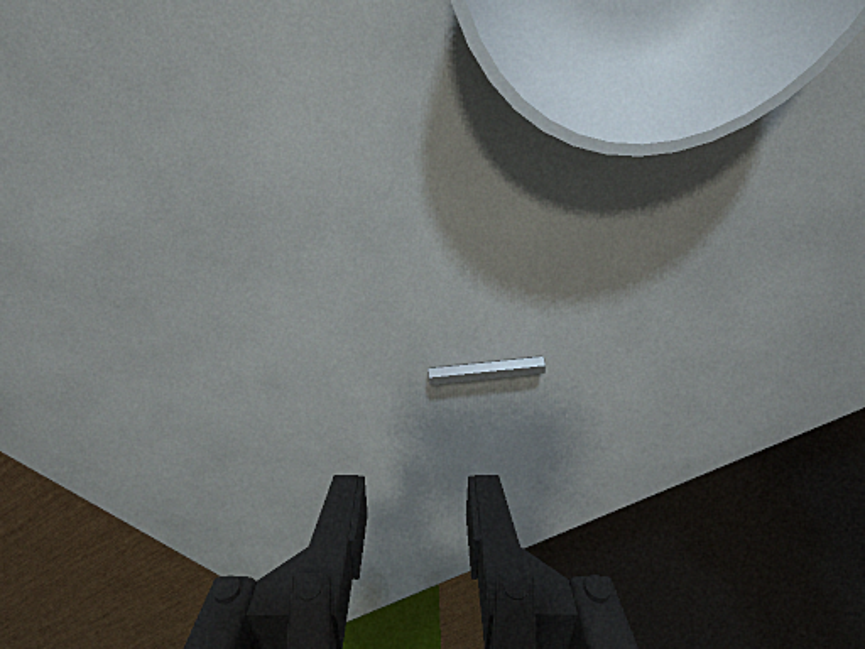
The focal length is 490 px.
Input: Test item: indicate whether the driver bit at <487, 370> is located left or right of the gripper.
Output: Right for the driver bit at <487, 370>.
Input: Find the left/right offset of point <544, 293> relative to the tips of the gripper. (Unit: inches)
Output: Probably 1.8 in to the right.
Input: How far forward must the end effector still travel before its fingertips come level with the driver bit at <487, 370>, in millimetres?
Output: 73 mm along the approach axis.
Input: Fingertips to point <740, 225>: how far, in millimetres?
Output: About 142 mm from point <740, 225>.
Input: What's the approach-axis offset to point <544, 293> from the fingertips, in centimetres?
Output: It's 7.8 cm.
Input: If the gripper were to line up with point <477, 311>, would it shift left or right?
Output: Right!
